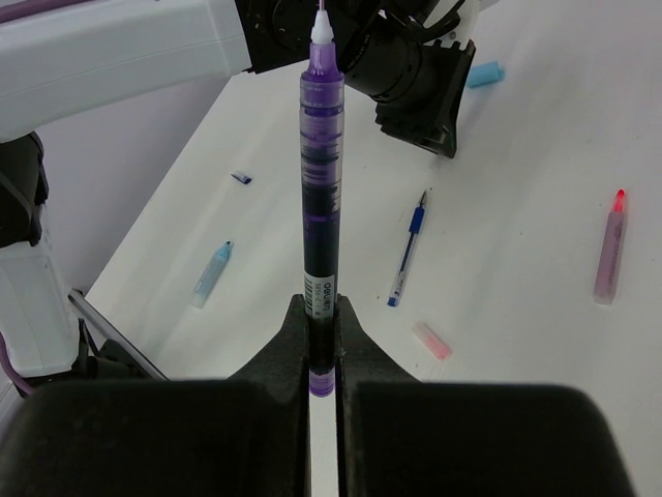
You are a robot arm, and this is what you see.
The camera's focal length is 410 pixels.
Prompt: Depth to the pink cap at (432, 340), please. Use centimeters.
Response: 38 cm.

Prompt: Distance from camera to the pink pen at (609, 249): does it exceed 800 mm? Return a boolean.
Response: False

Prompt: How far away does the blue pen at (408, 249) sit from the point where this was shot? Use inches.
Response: 17 in.

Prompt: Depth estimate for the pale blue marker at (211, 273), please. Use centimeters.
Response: 57 cm.

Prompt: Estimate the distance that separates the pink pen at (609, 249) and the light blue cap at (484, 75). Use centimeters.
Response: 25 cm.

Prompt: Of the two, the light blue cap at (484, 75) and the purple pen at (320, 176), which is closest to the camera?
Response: The purple pen.

